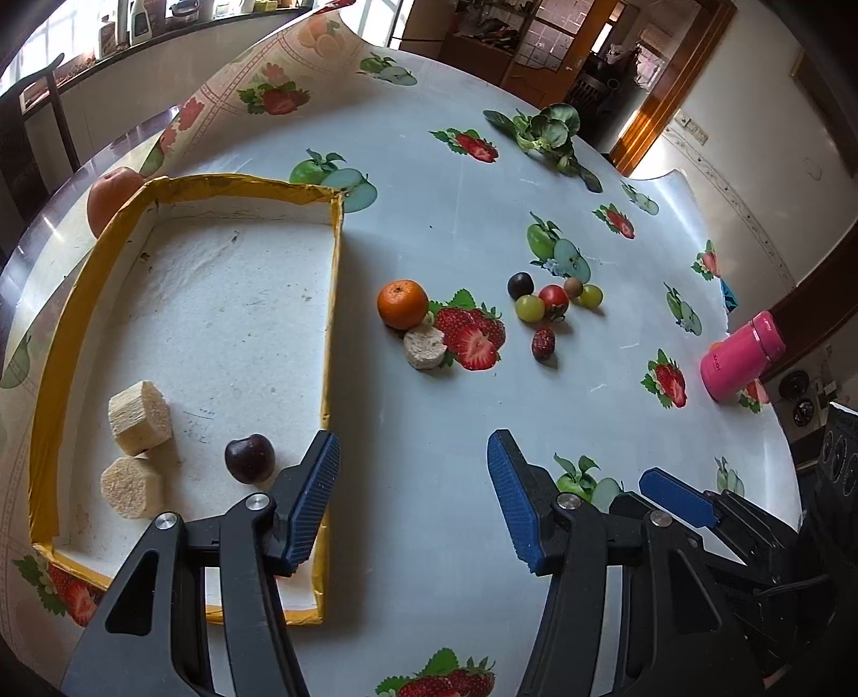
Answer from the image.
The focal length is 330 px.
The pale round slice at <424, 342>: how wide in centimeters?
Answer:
2.7 cm
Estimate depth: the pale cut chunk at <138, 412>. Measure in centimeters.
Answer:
12.9 cm
